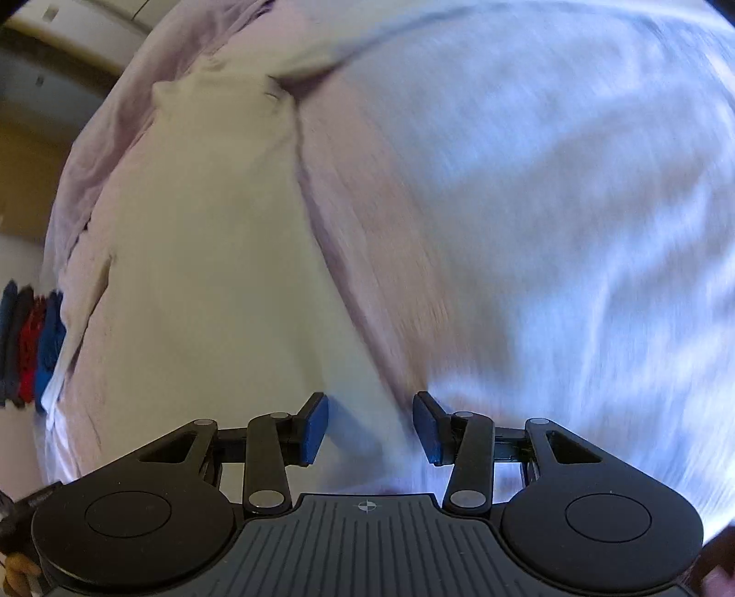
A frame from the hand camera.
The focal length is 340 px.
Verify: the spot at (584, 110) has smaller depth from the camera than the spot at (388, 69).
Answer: yes
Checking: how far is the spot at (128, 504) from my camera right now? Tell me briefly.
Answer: 4.8 cm from the camera.
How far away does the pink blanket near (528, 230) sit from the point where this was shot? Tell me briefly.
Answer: Around 13.9 cm.
